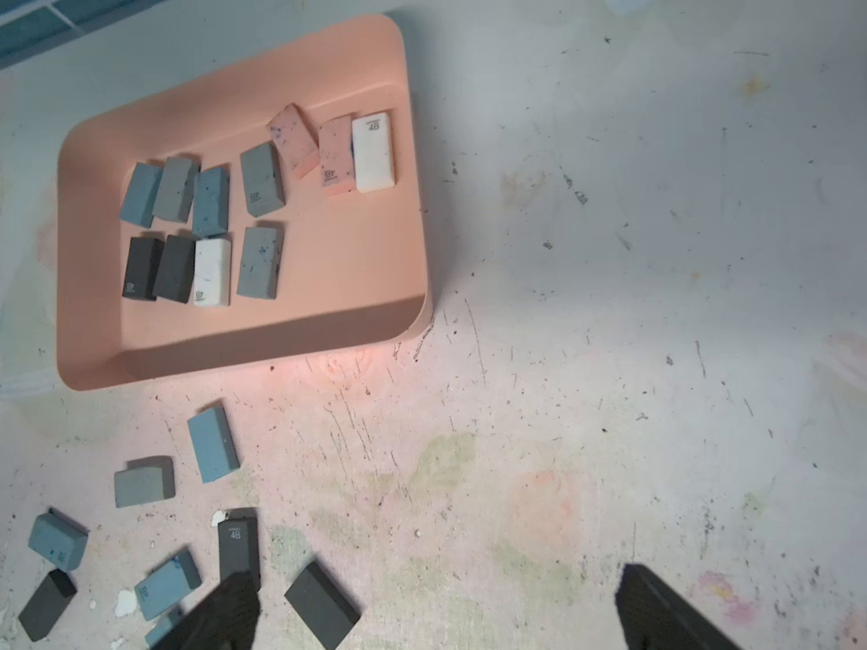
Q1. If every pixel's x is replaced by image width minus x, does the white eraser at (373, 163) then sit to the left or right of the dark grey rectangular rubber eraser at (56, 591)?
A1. left

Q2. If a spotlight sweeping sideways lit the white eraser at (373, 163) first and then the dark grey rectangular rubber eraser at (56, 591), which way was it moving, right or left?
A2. left

